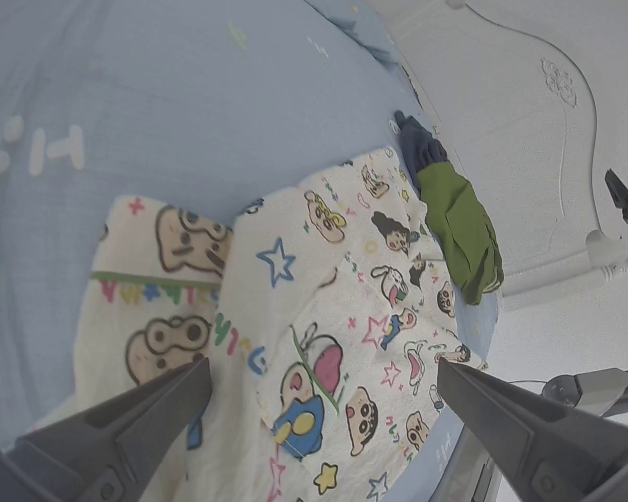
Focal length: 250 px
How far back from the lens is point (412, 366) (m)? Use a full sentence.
The estimated depth of point (412, 366) from the camera is 0.232 m.
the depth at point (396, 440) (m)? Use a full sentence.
The distance from the camera to point (396, 440) is 0.184 m.
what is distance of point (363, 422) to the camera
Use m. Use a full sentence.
The range from the camera to point (363, 422) is 0.171 m.
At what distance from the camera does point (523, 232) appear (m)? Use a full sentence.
In this image, the depth of point (523, 232) is roughly 0.723 m.
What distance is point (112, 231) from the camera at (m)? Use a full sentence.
The distance from the camera to point (112, 231) is 0.097 m.
